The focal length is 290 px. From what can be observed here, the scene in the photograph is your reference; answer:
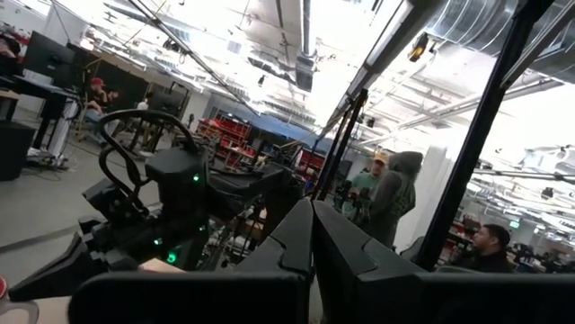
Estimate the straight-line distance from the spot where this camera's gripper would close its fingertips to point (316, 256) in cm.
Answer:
2.1

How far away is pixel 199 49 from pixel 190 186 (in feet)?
17.68

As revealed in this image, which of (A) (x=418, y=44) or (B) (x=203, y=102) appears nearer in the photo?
(A) (x=418, y=44)

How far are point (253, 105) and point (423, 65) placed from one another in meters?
3.01

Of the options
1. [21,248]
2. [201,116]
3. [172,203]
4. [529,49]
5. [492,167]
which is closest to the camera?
[172,203]

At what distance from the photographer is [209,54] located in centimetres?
511.9

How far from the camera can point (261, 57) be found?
16.121 ft

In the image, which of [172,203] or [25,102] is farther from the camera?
[25,102]

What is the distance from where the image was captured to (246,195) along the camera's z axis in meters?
0.40

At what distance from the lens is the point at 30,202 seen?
8.261 ft

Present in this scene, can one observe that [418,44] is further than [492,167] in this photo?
No

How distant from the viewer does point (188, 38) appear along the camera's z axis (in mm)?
5038

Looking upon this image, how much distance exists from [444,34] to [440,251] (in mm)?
2196

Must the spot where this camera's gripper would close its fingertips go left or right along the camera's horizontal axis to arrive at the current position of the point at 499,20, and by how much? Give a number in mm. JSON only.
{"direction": "right", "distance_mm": 1464}

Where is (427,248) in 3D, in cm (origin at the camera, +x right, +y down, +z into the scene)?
(33.0, 20.2, 69.2)

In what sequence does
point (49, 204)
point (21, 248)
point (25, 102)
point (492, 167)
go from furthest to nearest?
point (492, 167) > point (25, 102) > point (49, 204) > point (21, 248)

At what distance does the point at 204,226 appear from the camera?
381 mm

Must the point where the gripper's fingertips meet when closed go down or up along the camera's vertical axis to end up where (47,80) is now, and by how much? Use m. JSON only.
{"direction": "up", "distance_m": 0.941}

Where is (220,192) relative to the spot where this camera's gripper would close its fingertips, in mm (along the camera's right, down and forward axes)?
(-98, 16, 261)

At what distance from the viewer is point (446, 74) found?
3549mm

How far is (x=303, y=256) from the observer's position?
0.211 ft

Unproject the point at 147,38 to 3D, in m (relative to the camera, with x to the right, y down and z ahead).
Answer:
(-2.438, -2.171, 4.971)

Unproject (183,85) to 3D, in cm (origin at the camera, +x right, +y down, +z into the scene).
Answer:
(-197.5, -148.3, 542.5)

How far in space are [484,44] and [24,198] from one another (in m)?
4.04

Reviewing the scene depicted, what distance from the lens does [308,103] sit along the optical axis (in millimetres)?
5266

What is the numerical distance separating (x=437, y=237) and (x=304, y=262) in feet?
2.40

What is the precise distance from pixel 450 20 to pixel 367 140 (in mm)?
3146
